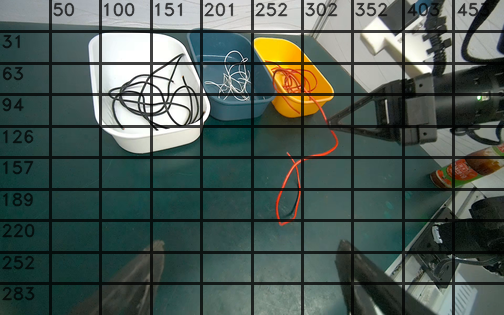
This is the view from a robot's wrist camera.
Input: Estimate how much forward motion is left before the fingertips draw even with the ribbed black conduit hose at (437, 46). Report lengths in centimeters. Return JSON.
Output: {"answer_cm": 15.1}
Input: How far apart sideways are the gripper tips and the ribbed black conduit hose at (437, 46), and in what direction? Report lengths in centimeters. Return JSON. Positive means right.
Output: {"right_cm": 20.5}
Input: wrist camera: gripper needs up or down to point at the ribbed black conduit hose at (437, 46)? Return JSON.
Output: {"answer": "up"}
